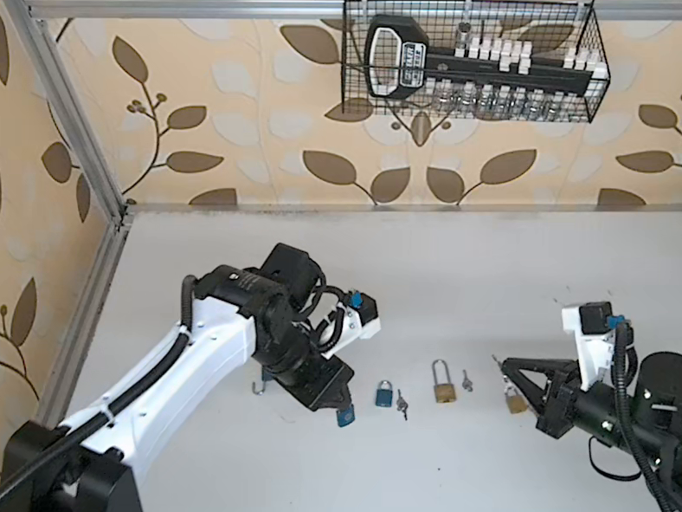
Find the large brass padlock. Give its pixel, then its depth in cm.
(445, 392), 97.3 cm
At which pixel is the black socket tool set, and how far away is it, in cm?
(480, 76), 85.4 cm
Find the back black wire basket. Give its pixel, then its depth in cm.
(531, 48), 83.0 cm
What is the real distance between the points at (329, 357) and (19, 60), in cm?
70.0
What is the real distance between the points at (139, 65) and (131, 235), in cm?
32.8
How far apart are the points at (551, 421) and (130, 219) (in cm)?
91.2
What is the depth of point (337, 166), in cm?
119.4
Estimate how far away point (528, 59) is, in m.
0.834
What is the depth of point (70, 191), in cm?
114.3
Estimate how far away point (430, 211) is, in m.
1.244
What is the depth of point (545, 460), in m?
0.890
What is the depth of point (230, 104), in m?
1.094
